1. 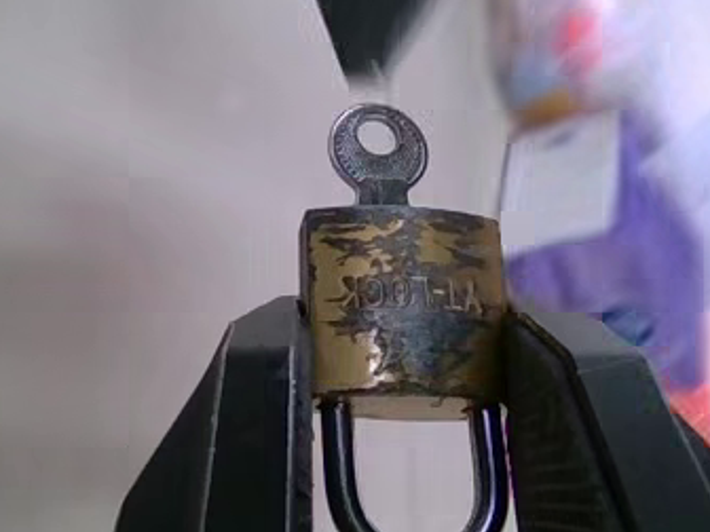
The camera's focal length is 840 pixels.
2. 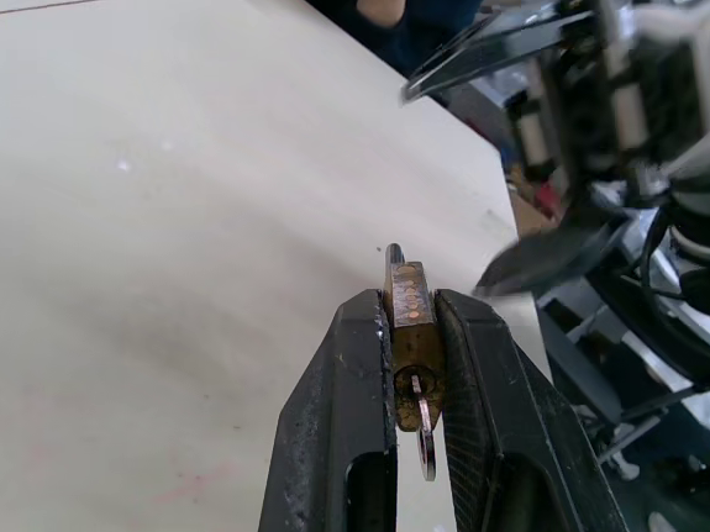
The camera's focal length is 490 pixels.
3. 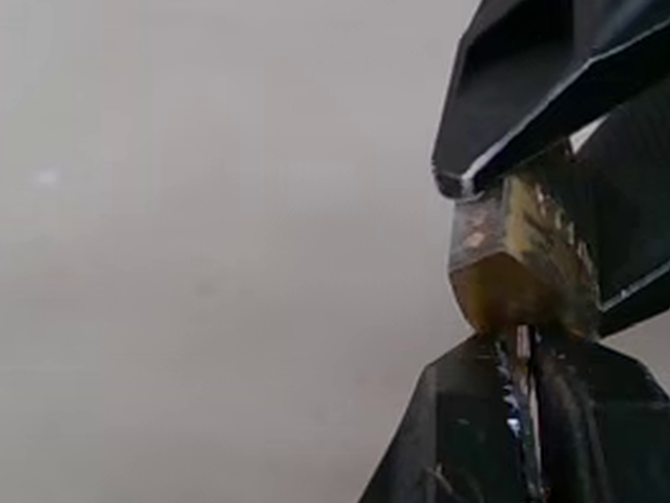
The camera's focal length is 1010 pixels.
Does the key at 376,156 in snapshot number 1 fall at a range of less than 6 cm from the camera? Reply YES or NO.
NO
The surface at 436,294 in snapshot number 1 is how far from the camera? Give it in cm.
about 9.5 cm
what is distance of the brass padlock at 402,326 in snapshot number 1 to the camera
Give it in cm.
about 9.3 cm
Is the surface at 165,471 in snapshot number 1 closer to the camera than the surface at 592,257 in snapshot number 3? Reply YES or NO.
YES
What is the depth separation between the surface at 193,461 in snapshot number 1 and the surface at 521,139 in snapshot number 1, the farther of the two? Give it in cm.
about 33.8 cm
